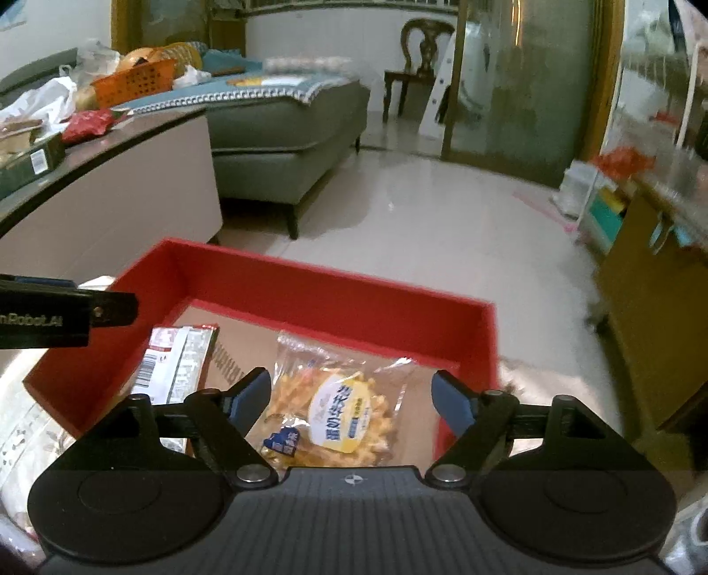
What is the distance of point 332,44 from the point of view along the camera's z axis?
221.5 cm

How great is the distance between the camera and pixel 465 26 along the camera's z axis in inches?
41.50

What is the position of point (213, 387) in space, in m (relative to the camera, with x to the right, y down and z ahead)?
(-0.106, 0.066, 0.228)

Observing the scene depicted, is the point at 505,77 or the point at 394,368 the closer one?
the point at 394,368

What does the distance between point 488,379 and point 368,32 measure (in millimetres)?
2953

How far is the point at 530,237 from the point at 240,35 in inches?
117.63

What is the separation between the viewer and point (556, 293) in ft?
2.520

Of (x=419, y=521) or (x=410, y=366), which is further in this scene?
(x=410, y=366)

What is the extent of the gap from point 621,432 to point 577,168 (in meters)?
1.124

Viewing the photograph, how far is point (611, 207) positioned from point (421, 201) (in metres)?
0.655

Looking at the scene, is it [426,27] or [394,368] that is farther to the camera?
[426,27]

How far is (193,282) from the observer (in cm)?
28.0

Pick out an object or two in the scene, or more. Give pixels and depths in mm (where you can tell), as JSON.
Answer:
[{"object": "red box", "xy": [309, 283], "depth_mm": 242}, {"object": "clear bag", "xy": [336, 403]}]

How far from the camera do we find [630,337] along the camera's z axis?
0.454 m

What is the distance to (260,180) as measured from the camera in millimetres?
733

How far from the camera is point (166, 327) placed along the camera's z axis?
253 mm

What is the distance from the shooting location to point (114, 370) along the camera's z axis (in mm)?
214

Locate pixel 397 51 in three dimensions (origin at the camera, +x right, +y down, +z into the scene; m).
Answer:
(0.357, -2.027, 2.120)
